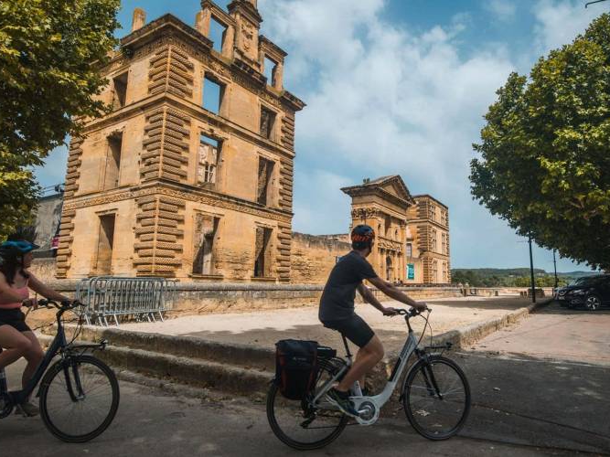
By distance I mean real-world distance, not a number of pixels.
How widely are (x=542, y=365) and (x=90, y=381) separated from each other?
612cm

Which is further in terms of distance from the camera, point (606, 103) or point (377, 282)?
point (606, 103)

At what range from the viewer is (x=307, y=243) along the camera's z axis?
25.9 metres

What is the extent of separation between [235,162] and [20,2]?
36.5 feet

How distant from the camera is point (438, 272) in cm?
4735

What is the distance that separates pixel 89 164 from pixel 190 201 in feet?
20.0

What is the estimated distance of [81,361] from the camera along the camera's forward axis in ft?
12.5

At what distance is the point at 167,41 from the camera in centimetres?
1734

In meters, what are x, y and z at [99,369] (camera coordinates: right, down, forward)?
(-1.85, 1.28, 3.80)

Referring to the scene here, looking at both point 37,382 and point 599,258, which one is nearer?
point 37,382

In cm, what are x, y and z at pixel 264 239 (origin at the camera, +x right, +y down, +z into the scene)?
(-211, 62, 2201)

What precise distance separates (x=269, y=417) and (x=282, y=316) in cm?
997

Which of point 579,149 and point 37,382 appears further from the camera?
point 579,149

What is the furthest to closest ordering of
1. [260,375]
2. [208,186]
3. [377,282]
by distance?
[208,186]
[260,375]
[377,282]

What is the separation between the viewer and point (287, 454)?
3261mm

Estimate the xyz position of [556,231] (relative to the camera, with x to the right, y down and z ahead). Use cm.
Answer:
(1186, 16, 1813)

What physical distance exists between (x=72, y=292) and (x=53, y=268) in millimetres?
12215

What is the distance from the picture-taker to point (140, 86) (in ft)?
59.5

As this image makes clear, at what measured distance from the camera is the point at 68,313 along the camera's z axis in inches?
415

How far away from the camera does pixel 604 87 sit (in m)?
15.0

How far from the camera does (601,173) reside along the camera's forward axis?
48.7ft

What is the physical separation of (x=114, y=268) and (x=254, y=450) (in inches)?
615

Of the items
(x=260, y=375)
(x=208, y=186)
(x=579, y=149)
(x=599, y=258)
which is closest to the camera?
(x=260, y=375)
